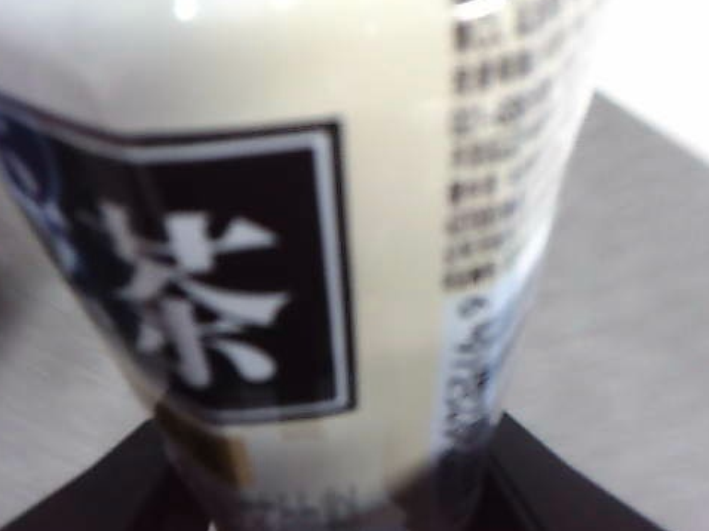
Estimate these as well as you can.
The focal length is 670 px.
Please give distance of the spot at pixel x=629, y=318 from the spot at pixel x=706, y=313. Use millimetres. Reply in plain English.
The estimated distance from the spot at pixel x=706, y=313 to the spot at pixel x=629, y=318 is 97 mm.
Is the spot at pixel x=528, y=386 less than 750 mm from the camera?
Yes
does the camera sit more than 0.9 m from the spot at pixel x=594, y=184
No
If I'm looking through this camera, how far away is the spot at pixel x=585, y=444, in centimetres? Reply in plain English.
The z-distance from the camera to the spot at pixel x=585, y=444 is 43 cm.
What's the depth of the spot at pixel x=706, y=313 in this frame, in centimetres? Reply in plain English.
Along the camera's viewing axis, the spot at pixel x=706, y=313 is 56 cm out.
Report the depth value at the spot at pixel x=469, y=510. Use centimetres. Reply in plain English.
The spot at pixel x=469, y=510 is at a depth of 9 cm.
